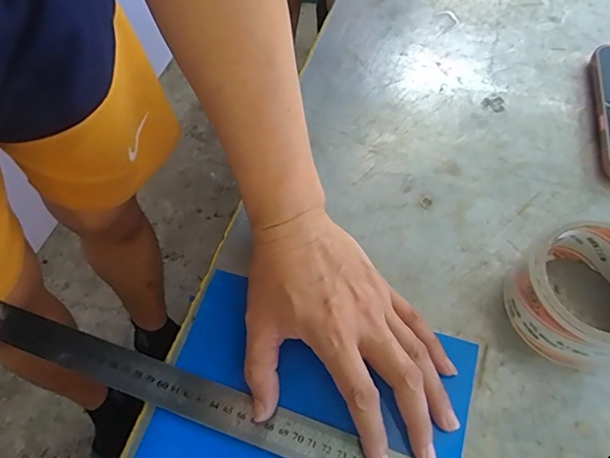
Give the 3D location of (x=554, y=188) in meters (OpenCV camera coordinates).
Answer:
(0.208, -0.034, 0.403)

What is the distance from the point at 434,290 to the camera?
1.197 ft

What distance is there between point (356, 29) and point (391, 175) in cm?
18.3

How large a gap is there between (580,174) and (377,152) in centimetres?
17.1

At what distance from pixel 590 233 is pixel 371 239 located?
0.501ft

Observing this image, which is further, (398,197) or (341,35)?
(341,35)

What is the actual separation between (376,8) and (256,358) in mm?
393

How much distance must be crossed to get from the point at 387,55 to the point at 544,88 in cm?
15.0

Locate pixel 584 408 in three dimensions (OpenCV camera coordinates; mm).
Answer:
(186, 120, 323)

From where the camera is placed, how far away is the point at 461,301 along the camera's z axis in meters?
0.36

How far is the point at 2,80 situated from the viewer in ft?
1.39

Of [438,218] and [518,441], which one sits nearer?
[518,441]

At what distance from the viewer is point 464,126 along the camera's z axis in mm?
438

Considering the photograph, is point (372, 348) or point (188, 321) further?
point (188, 321)

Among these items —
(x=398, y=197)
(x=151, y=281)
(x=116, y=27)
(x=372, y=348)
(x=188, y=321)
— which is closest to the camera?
(x=372, y=348)

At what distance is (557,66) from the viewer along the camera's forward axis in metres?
0.47

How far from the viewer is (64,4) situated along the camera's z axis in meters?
0.44

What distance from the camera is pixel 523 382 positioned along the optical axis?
331 mm

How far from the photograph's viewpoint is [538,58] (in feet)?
1.55

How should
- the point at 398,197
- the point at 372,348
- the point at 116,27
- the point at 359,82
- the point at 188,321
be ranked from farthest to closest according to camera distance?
the point at 116,27
the point at 359,82
the point at 398,197
the point at 188,321
the point at 372,348

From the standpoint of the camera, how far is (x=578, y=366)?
1.094 ft

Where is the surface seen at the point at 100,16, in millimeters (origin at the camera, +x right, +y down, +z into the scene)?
(-212, -220, 501)

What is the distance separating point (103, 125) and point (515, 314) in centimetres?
47.7
